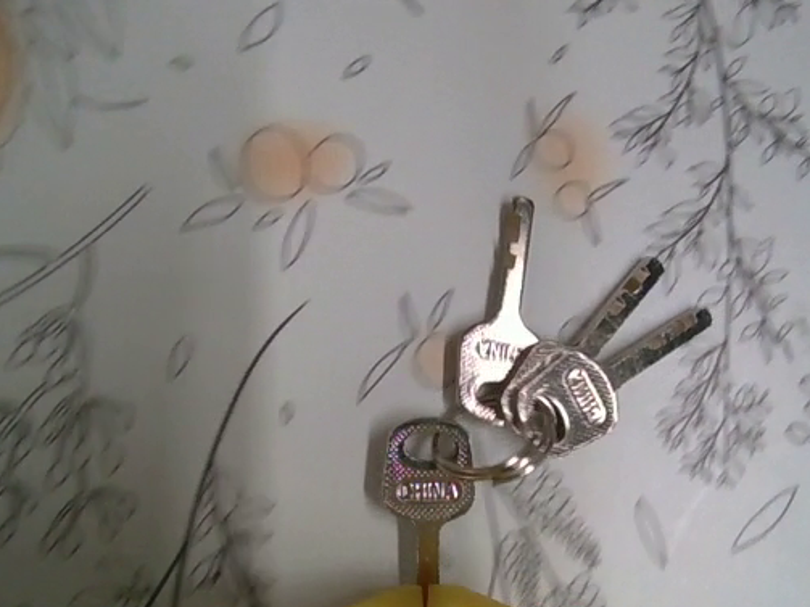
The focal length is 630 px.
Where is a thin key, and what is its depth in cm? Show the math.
Pixel: (612, 313)
Endpoints: (581, 350), (655, 259)
Apparent size = sqrt((655 - 581)**2 + (350 - 259)**2) = 117 px
True size ~ 2.0 cm
Distance = focal length * true size / apparent size = 630 * 2.0 / 117 = 10.8 cm
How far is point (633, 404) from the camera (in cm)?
10.1
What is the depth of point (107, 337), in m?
0.102
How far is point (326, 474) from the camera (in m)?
0.100
